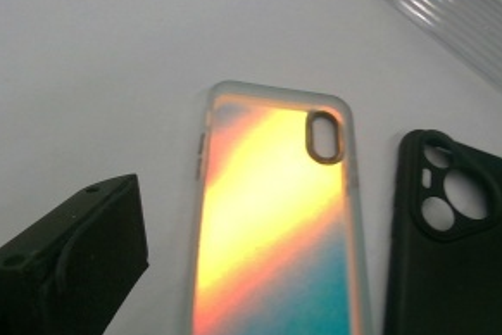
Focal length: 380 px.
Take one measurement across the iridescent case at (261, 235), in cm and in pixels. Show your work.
Physical size ≈ 7.3 cm
Endpoints: (199, 235), (359, 235)
Size in pixels = 359 − 199 = 160 px
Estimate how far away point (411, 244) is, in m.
0.170
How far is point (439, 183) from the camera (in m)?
0.188
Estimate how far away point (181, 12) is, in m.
0.212
